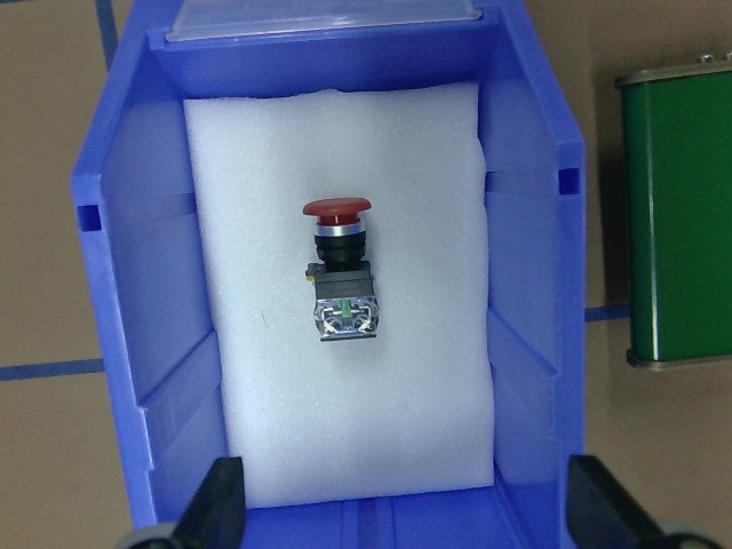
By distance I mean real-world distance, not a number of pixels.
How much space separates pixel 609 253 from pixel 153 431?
292 millimetres

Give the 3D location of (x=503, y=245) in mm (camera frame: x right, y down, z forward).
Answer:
(75, -18, 296)

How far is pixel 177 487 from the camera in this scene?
269mm

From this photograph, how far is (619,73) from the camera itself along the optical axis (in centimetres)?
33.2

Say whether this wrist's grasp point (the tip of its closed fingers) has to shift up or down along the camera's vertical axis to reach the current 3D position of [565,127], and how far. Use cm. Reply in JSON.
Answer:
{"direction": "up", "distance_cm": 11.8}

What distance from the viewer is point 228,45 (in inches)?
10.52

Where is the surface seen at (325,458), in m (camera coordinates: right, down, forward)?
(-0.029, 0.120, 0.351)

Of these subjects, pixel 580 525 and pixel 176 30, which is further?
pixel 176 30

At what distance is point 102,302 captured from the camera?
22.2 cm

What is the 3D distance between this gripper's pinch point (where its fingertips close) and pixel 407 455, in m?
0.20

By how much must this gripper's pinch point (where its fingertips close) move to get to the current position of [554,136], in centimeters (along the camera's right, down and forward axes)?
(6.2, -11.4, 5.2)

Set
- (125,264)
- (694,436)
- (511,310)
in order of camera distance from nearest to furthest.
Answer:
1. (125,264)
2. (511,310)
3. (694,436)

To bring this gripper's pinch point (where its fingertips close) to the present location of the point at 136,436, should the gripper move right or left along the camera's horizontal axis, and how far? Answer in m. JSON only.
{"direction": "left", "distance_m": 0.116}

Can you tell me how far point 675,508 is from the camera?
390 millimetres

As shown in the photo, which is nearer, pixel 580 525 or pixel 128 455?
pixel 580 525

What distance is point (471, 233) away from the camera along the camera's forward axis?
13.01 inches

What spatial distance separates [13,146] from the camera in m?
0.34

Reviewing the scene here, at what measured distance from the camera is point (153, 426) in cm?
24.4

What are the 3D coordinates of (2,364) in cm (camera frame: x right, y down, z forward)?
(-25.0, 6.0, 36.1)

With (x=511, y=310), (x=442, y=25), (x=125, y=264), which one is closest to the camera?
(x=125, y=264)

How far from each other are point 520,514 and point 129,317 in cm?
23.9

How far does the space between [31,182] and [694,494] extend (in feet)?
1.67

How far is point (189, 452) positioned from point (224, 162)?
0.17 meters

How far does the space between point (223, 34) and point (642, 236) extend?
0.24 metres

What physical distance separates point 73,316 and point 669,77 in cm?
38.1

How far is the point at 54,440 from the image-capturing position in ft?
1.22
